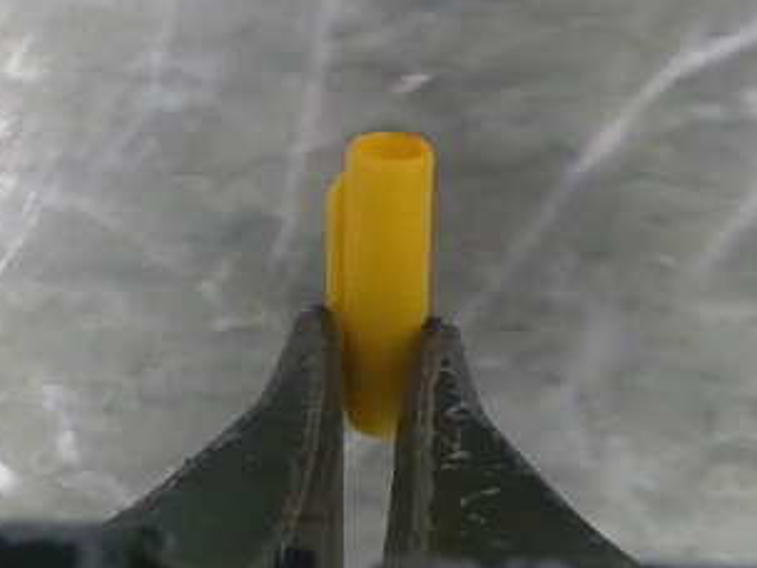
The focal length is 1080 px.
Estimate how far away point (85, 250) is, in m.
0.164
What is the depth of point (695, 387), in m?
0.198
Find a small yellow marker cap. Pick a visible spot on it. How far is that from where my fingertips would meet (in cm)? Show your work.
Where the fingertips would meet: pixel (393, 345), depth: about 14.9 cm
Small yellow marker cap: pixel (382, 250), depth: about 13.7 cm
Forward = object depth - fingertip depth = 13.7 - 14.9 = -1.2 cm
Right of the fingertips: about -0.1 cm
Down from the fingertips: about -1.3 cm
Total distance = sqrt(forward^2 + right^2 + down^2) = sqrt((-1.2)^2 + (-0.1)^2 + (-1.3)^2) = 1.8 cm
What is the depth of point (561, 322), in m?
0.186
